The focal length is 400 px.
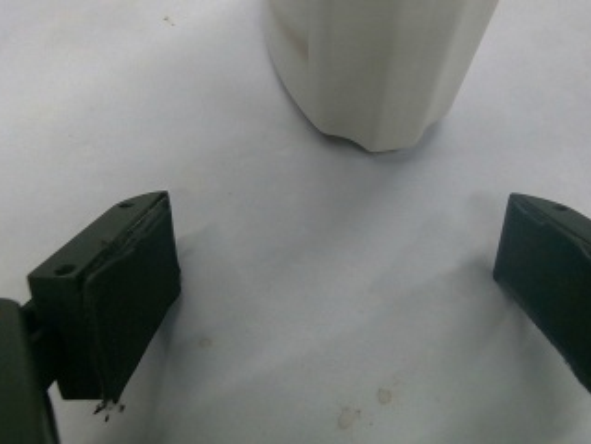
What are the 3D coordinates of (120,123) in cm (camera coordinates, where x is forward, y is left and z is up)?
(12.4, 5.3, 3.0)

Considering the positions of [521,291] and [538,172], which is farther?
[538,172]

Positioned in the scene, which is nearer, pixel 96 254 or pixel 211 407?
pixel 96 254

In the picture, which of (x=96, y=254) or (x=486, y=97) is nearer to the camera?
(x=96, y=254)

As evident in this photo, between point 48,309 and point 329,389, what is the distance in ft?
0.192

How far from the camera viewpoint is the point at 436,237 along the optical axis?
4.17 inches

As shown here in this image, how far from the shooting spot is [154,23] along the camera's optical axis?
143 millimetres

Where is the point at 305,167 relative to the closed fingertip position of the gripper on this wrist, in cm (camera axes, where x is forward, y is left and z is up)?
(0.5, 1.2, 1.8)

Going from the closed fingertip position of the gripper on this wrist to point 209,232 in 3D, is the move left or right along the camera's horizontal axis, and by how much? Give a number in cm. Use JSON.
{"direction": "left", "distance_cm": 3.7}

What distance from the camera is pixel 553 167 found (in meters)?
0.115

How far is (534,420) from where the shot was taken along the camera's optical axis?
8.6 cm

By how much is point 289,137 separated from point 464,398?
8.3cm

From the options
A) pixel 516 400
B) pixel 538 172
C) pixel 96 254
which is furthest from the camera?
pixel 538 172

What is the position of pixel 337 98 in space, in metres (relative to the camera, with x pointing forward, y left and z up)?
(0.103, -0.011, 0.032)

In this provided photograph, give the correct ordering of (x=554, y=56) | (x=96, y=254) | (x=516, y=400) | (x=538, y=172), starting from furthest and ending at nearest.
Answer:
(x=554, y=56), (x=538, y=172), (x=516, y=400), (x=96, y=254)

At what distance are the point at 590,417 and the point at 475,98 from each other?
0.305 feet

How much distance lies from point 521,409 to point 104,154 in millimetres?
127

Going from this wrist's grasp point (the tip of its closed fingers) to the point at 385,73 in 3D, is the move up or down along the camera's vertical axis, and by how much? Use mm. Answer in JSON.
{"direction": "up", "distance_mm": 36}

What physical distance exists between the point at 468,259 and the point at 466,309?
13 millimetres

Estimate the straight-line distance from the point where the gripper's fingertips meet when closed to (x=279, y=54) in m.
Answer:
0.056

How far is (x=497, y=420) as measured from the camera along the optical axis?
86mm

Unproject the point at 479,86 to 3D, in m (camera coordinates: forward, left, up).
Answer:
(0.129, -0.061, 0.045)

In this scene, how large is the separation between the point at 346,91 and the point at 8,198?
96 mm

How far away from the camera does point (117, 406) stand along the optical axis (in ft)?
0.295

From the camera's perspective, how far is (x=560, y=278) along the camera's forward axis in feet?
0.235

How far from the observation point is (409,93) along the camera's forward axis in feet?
0.312

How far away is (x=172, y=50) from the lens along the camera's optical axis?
13.7 centimetres
